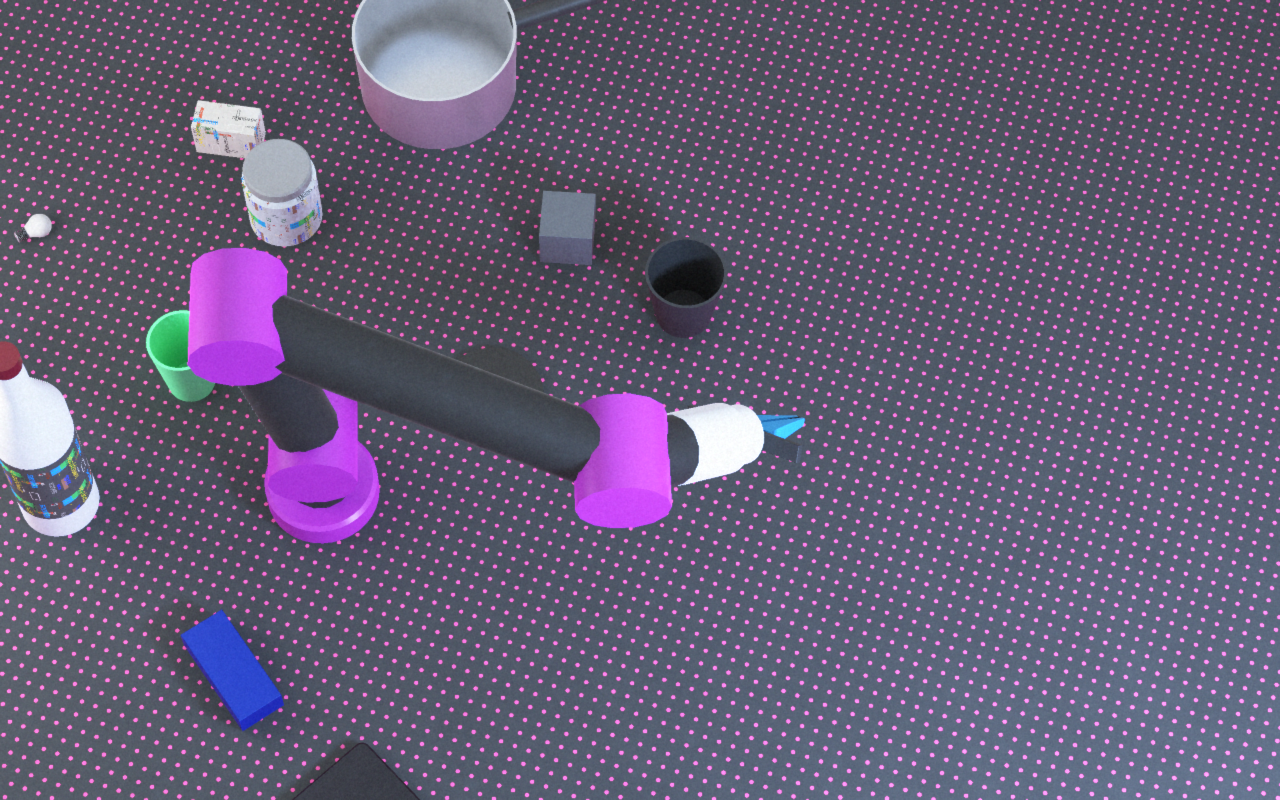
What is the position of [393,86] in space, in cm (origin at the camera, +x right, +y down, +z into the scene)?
(-26.1, -33.2, 291.9)

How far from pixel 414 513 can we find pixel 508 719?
0.768 ft

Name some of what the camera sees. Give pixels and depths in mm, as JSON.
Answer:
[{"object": "bulb", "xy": [34, 227], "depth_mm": 2813}, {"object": "block", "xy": [567, 227], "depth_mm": 2786}]

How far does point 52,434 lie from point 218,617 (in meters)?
0.242

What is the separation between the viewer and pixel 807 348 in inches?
109.76

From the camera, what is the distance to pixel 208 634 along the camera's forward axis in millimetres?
2606

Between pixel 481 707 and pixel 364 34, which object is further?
pixel 364 34

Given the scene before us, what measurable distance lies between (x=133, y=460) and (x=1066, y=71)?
1065mm

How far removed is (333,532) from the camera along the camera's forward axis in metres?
2.659

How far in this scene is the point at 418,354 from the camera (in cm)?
237.4

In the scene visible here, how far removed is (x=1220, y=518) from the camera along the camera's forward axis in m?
2.709

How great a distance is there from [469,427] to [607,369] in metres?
0.422

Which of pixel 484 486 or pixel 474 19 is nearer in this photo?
pixel 484 486

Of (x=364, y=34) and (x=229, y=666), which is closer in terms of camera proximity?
(x=229, y=666)

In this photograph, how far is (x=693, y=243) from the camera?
2.750m

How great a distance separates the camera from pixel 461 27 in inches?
116.32

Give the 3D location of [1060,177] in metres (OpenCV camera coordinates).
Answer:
(0.440, -0.233, 2.886)

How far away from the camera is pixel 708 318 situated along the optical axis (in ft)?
9.079
